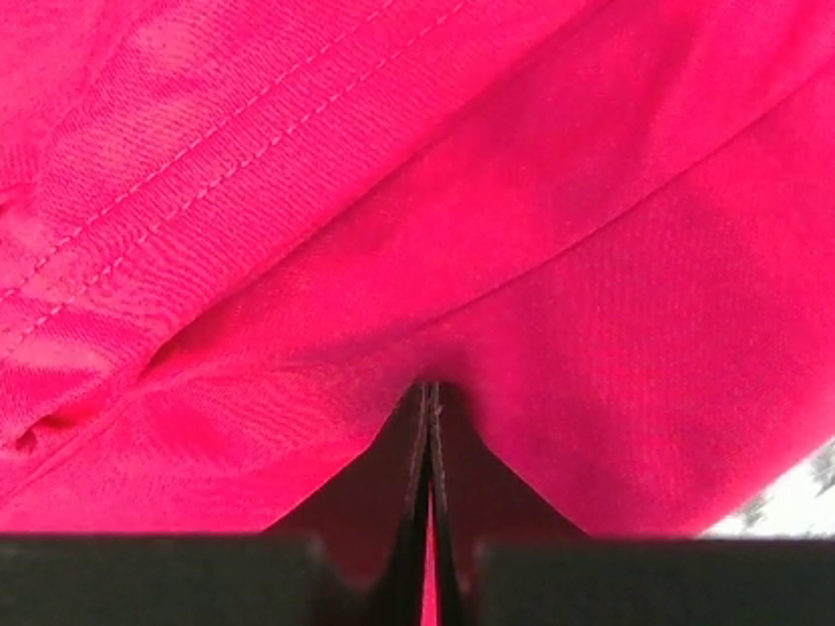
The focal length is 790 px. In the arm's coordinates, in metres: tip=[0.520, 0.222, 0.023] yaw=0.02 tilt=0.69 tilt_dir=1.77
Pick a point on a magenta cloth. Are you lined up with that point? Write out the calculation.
Magenta cloth: at (658, 127)
Where the gripper would land if lowered vertically: (430, 400)
Offset right in the picture ≈ 0.039 m
Offset up in the picture ≈ 0.049 m
Picture right, in the arm's axes = (cos(yaw), sin(yaw)) = (cos(0.02), sin(0.02)) = (1.000, 0.020)
Picture up, in the arm's axes = (-sin(yaw), cos(yaw)) = (-0.020, 1.000)
Move = offset right * picture right + offset up * picture up = 0.039 * (1.000, 0.020) + 0.049 * (-0.020, 1.000) = (0.038, 0.050) m
Target = tip + move = (0.520, 0.222) + (0.038, 0.050) = (0.558, 0.272) m
Length of the move = sqrt(0.038^2 + 0.050^2) = 0.063 m
Lined up (within 0.02 m)? 0.063 >= 0.02, so no
